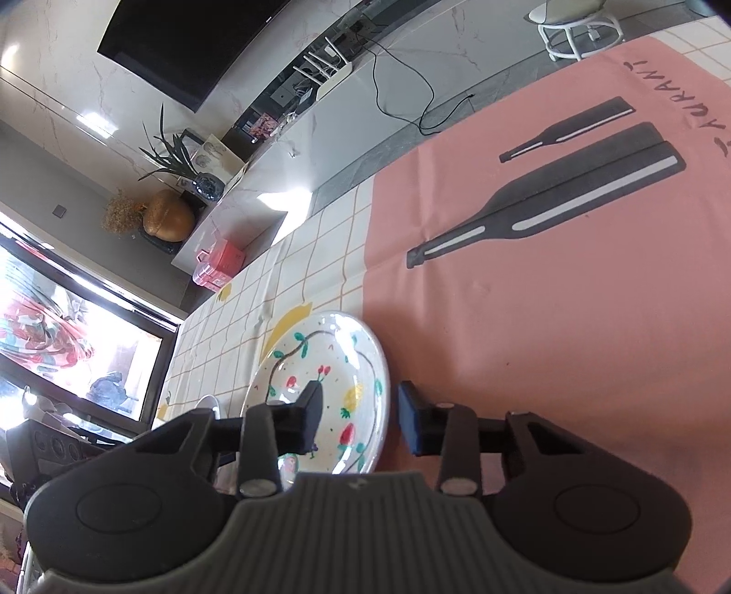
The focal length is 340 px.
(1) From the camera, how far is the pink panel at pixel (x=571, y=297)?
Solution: Approx. 0.4 ft
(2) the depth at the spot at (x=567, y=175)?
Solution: Approx. 0.5 ft
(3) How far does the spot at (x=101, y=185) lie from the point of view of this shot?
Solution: Approx. 5.7 ft
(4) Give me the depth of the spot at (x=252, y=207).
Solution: Approx. 5.2 ft
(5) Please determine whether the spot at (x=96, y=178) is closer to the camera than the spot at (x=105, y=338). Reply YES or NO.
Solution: YES
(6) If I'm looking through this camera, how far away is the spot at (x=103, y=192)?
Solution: Approx. 5.9 ft
